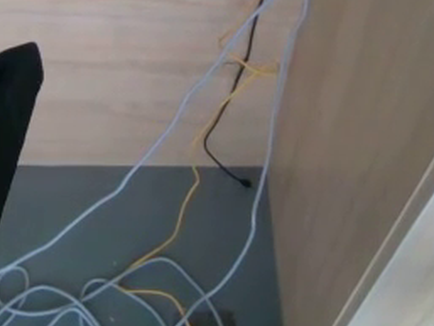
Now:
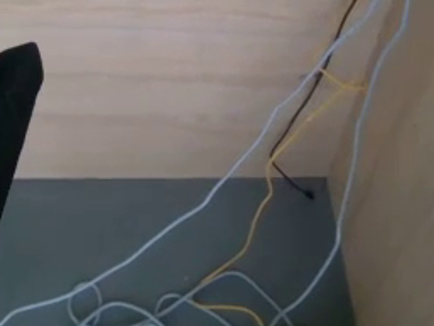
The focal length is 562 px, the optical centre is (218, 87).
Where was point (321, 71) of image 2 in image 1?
[235, 57]
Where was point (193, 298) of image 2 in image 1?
[119, 282]
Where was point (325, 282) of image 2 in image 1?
[244, 268]
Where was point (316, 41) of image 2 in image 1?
[234, 28]
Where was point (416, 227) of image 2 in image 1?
[318, 211]
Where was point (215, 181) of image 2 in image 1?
[153, 169]
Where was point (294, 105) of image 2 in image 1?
[222, 93]
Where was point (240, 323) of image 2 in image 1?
[162, 307]
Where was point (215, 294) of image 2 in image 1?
[141, 279]
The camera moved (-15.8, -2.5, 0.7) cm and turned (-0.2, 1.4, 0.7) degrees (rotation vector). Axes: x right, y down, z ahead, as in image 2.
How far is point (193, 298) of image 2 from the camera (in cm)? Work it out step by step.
Match in image 1: (119, 282)
Lens distortion: small
With the camera's turn undone = (119, 282) rotated by (0.2, -1.4, -0.7) degrees = (107, 282)
Disparity in x = 107 - 193 = -86 px
Pixels from centre = 107 - 218 = -111 px
Depth = (focal length · move right - pixels from centre · move ahead) / disparity = (562 · (-15.8) - (-111) · 0.7) / (-86) = (-8879.6 - (-77.7)) / (-86) = -8801.9 / (-86) = 102.3 cm
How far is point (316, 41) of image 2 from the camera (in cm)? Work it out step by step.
Match in image 1: (234, 28)
Lens distortion: small
With the camera's turn undone = (234, 28) rotated by (0.2, -1.4, -0.7) degrees = (220, 26)
Disparity in x = 220 - 316 = -96 px
Pixels from centre = 220 - 218 = 2 px
Depth = (focal length · move right - pixels from centre · move ahead) / disparity = (562 · (-15.8) - 2 · 0.7) / (-96) = (-8879.6 - 1.4) / (-96) = -8881 / (-96) = 92.5 cm
